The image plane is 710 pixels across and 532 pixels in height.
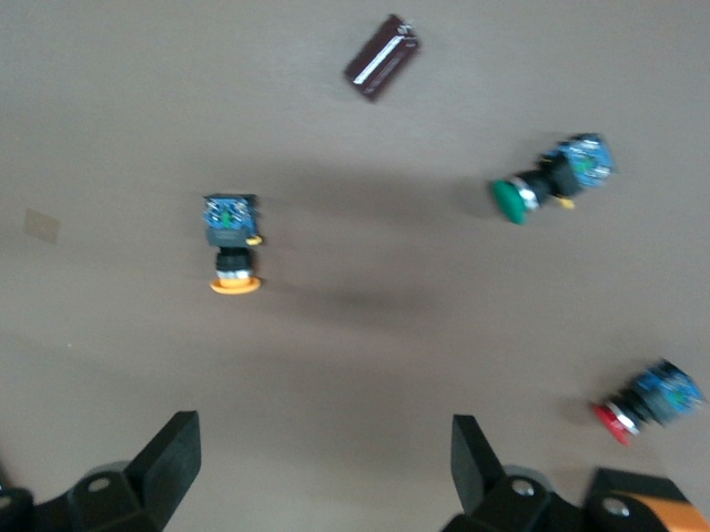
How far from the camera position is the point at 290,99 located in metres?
0.327

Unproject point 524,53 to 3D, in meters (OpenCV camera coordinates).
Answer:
(0.121, -0.156, 0.310)

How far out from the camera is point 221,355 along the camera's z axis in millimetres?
402

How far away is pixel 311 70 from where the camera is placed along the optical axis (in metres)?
0.320

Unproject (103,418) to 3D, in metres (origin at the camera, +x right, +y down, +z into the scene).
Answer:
(-0.258, 0.153, 0.431)

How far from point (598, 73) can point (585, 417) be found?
11.87 inches

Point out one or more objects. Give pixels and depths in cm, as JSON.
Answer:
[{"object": "yellow button", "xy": [232, 249], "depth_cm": 34.6}, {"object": "red-capped switch", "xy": [649, 401], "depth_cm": 36.5}]

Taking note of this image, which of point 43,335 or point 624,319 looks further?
point 43,335

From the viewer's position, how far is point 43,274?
15.13 inches

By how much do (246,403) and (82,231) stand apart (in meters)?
0.216

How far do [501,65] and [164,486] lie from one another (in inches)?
12.89

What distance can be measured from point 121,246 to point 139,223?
28 millimetres

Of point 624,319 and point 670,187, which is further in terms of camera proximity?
point 624,319

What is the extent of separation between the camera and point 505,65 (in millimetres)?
313

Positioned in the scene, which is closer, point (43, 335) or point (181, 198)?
point (181, 198)

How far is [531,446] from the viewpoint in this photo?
417 millimetres

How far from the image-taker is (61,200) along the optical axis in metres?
0.361

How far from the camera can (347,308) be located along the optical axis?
380 mm
